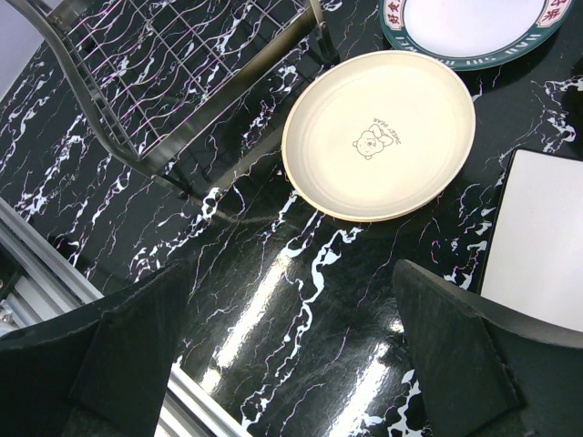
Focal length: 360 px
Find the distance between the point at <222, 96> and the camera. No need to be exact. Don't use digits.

Forty-one centimetres.

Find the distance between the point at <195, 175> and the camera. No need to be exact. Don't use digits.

Forty-eight centimetres.

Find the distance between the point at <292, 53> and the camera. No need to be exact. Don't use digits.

Forty-eight centimetres.

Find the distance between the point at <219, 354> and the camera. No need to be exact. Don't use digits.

Forty centimetres.

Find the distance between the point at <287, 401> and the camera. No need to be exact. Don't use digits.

Thirty-six centimetres.

